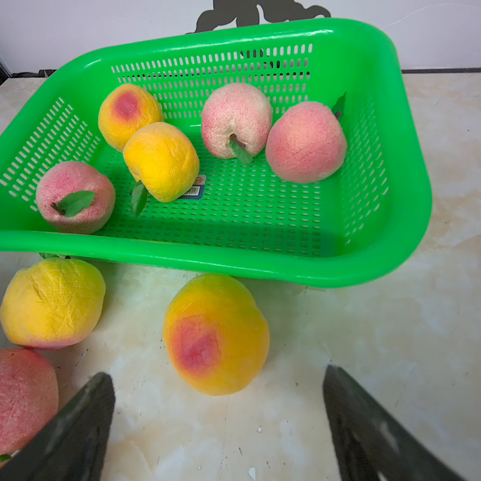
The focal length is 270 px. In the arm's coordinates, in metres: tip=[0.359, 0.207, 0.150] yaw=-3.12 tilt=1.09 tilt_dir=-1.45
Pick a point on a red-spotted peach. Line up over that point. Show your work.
Red-spotted peach: at (214, 328)
Where the gripper would land: (254, 414)
Error right in the picture ~ -0.015 m
Error up in the picture ~ 0.039 m
Picture right, in the arm's axes = (cos(yaw), sin(yaw)) = (cos(-3.12), sin(-3.12)) = (-1.000, -0.022)
Picture up, in the arm's axes = (-sin(yaw), cos(yaw)) = (0.022, -1.000)
Move = error right * picture right + error up * picture up = -0.015 * (-1.000, -0.022) + 0.039 * (0.022, -1.000) = (0.016, -0.039) m
Goal = tip + move = (0.359, 0.207) + (0.016, -0.039) = (0.375, 0.168) m
Distance to move = sqrt(0.016**2 + (-0.039)**2) = 0.042 m
Lined up to begin with (within 0.02 m)? 0.042 >= 0.02, so no
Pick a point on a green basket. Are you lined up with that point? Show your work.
Green basket: at (332, 233)
Where the gripper would land: (254, 414)
Error right in the picture ~ 0.086 m
Error up in the picture ~ 0.138 m
Picture right, in the arm's axes = (cos(yaw), sin(yaw)) = (cos(-3.12), sin(-3.12)) = (-1.000, -0.022)
Picture up, in the arm's axes = (-sin(yaw), cos(yaw)) = (0.022, -1.000)
Move = error right * picture right + error up * picture up = 0.086 * (-1.000, -0.022) + 0.138 * (0.022, -1.000) = (-0.083, -0.140) m
Goal = tip + move = (0.359, 0.207) + (-0.083, -0.140) = (0.276, 0.067) m
Distance to move = sqrt((-0.083)**2 + (-0.140)**2) = 0.163 m
Lined up (within 0.02 m)? 0.163 >= 0.02, so no
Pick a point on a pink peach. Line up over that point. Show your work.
Pink peach: at (308, 141)
Where the gripper would land: (254, 414)
Error right in the picture ~ 0.069 m
Error up in the picture ~ 0.191 m
Picture right, in the arm's axes = (cos(yaw), sin(yaw)) = (cos(-3.12), sin(-3.12)) = (-1.000, -0.022)
Picture up, in the arm's axes = (-sin(yaw), cos(yaw)) = (0.022, -1.000)
Move = error right * picture right + error up * picture up = 0.069 * (-1.000, -0.022) + 0.191 * (0.022, -1.000) = (-0.065, -0.193) m
Goal = tip + move = (0.359, 0.207) + (-0.065, -0.193) = (0.294, 0.014) m
Distance to move = sqrt((-0.065)**2 + (-0.193)**2) = 0.204 m
Lined up to begin with (within 0.02 m)? 0.204 >= 0.02, so no
